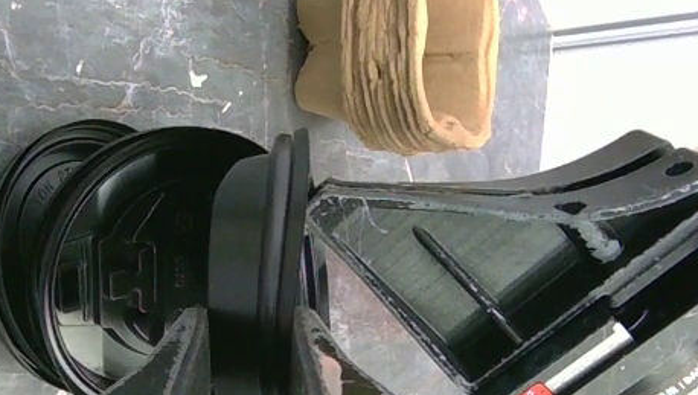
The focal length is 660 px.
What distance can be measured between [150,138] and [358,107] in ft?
0.463

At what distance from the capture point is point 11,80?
0.203 m

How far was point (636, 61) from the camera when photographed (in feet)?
2.872

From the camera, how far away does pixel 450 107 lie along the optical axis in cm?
37.9

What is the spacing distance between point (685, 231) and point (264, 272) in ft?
0.440

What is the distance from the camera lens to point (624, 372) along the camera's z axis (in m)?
0.206

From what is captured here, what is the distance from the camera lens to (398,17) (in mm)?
299

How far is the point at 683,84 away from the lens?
0.843m

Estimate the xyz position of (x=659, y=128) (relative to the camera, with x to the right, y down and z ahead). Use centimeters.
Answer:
(36.0, -7.9, 83.8)

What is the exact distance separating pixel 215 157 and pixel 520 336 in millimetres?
112

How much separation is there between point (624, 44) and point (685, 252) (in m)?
0.750

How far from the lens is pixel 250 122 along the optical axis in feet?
1.048

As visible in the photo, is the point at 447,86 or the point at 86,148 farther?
the point at 447,86

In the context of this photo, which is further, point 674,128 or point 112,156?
point 674,128

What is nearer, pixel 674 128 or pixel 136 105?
pixel 136 105

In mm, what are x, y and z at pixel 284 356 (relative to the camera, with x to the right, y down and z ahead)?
(-14, 33, 134)

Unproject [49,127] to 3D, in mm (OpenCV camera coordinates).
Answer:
(-103, -24, 216)

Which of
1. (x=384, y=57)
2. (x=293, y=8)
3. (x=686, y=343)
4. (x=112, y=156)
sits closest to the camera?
(x=112, y=156)

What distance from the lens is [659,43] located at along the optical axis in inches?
34.28

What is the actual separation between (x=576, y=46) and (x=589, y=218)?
2.504 feet

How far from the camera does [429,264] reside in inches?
8.54

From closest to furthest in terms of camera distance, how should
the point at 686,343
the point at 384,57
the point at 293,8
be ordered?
the point at 686,343
the point at 384,57
the point at 293,8

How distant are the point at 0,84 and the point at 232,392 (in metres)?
0.132
